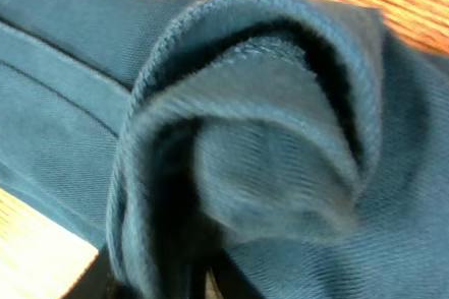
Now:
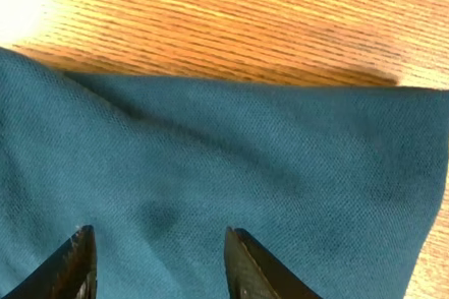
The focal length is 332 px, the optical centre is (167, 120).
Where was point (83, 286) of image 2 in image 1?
on the gripper
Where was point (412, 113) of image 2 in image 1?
out of view
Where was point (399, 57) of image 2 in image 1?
out of view
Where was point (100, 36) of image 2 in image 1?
out of view
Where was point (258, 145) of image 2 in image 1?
out of view
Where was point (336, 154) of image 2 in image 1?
out of view
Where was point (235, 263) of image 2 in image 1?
on the gripper
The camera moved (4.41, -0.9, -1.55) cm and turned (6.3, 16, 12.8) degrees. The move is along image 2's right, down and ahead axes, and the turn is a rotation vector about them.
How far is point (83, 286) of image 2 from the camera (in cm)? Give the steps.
In image 1: it moves with the camera, so can't triangulate
Estimated depth: about 8.0 cm
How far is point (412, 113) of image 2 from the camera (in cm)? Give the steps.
In image 1: out of view, so can't triangulate
Estimated depth: about 14.0 cm
